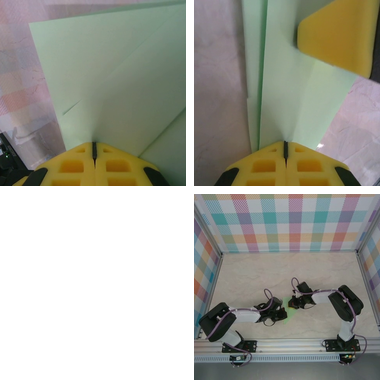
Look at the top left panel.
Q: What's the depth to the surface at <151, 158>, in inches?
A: approx. 2.6 inches
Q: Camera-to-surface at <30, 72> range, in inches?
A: approx. 5.2 inches
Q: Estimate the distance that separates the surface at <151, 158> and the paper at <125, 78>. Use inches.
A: approx. 1.4 inches
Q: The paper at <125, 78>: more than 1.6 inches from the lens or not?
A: yes
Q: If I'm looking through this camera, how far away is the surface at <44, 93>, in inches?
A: approx. 4.9 inches
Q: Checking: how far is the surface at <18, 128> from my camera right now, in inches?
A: approx. 9.7 inches
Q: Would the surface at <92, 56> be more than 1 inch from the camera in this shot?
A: yes
